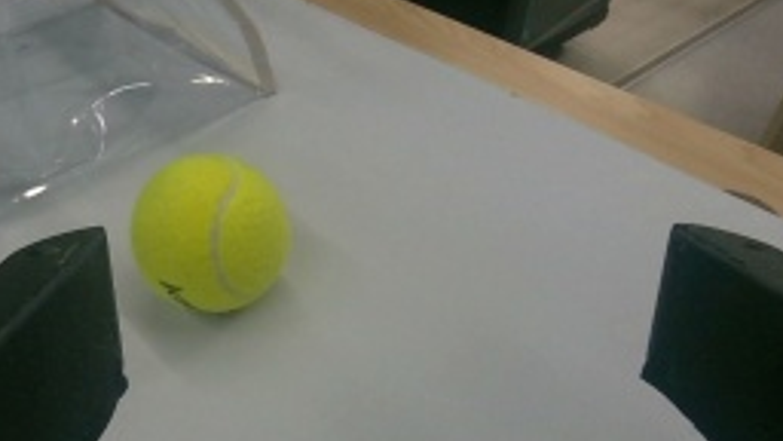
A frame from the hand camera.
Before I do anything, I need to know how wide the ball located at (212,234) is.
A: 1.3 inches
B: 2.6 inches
B: 2.6 inches
